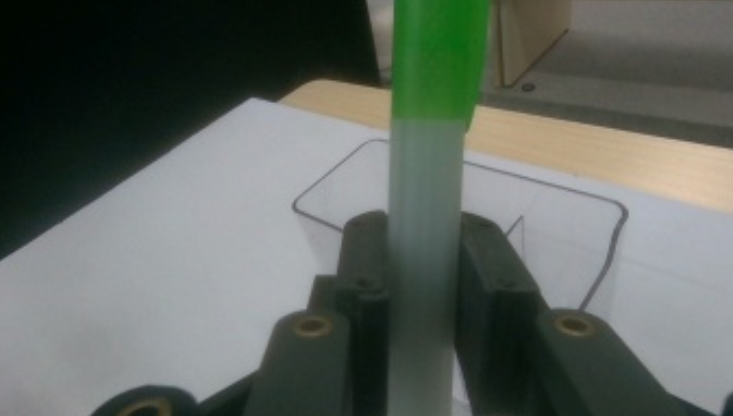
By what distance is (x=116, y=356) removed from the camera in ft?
1.01

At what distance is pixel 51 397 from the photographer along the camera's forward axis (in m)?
0.30

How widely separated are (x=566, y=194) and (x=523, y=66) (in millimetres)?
1860

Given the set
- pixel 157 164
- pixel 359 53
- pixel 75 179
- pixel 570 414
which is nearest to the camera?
pixel 570 414

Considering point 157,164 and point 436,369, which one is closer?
point 436,369

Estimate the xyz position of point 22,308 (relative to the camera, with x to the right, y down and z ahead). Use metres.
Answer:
(-0.267, 0.078, 0.369)

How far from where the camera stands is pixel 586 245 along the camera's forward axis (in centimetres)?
18.6

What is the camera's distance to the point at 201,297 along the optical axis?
333 millimetres

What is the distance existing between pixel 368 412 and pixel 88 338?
0.32 m

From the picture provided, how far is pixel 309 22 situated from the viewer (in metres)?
1.01

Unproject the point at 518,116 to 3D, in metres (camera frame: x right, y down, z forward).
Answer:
(0.148, -0.088, 0.456)

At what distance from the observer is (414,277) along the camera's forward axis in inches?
3.37

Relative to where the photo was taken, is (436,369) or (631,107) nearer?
(436,369)

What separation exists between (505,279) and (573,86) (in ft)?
6.16

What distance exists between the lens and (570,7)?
216.1 centimetres

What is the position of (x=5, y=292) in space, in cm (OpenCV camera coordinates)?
(-29.7, 7.0, 39.0)

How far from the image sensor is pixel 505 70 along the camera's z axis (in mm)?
1797

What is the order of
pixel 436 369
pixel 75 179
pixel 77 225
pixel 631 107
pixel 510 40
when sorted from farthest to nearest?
pixel 510 40, pixel 631 107, pixel 75 179, pixel 77 225, pixel 436 369

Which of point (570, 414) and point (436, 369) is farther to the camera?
point (436, 369)

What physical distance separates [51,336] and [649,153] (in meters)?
0.47

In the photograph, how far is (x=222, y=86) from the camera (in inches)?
32.36

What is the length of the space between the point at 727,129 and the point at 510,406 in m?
1.66

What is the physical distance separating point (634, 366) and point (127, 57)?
2.463 ft
